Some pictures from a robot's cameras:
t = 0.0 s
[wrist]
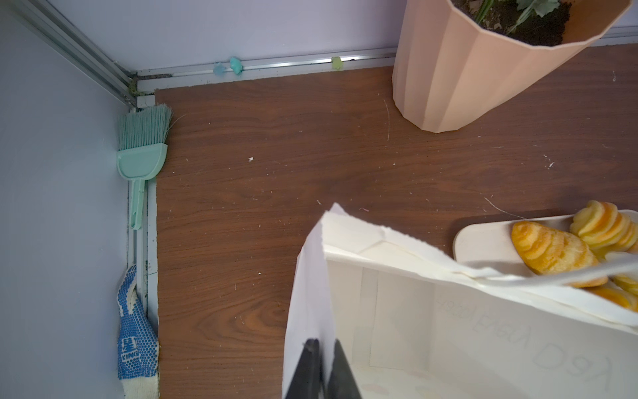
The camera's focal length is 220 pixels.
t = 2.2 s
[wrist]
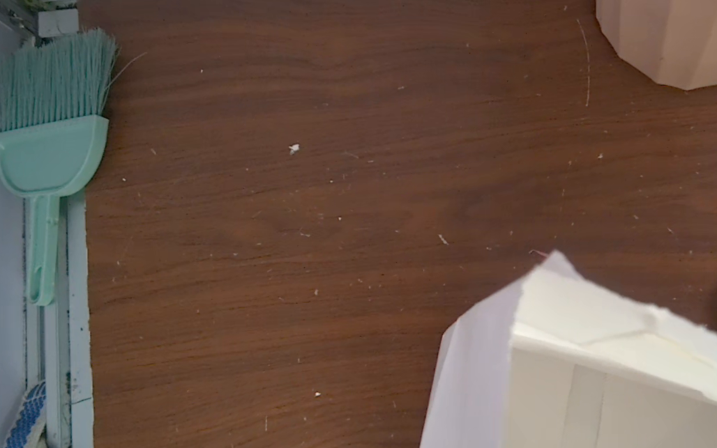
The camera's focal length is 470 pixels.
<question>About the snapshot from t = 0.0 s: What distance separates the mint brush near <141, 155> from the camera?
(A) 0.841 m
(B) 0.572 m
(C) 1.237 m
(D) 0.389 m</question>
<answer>(D)</answer>
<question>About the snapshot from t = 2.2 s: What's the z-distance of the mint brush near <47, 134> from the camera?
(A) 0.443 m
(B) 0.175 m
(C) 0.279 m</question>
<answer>(A)</answer>
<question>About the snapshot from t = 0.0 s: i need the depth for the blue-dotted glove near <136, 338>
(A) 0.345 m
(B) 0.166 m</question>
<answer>(A)</answer>
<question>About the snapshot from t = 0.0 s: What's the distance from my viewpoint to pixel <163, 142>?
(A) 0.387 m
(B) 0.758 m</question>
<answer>(A)</answer>
